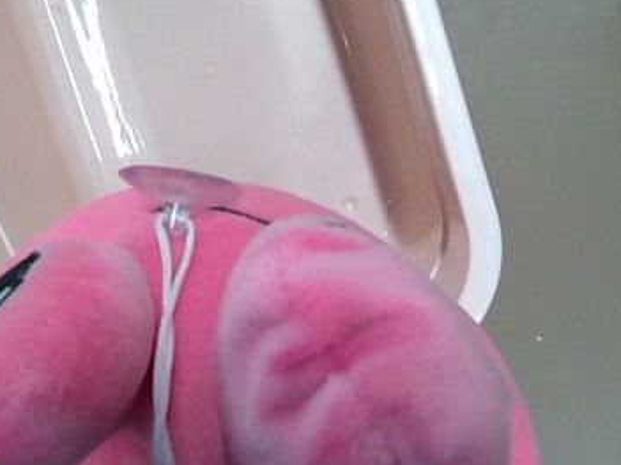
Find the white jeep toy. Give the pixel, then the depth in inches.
not visible
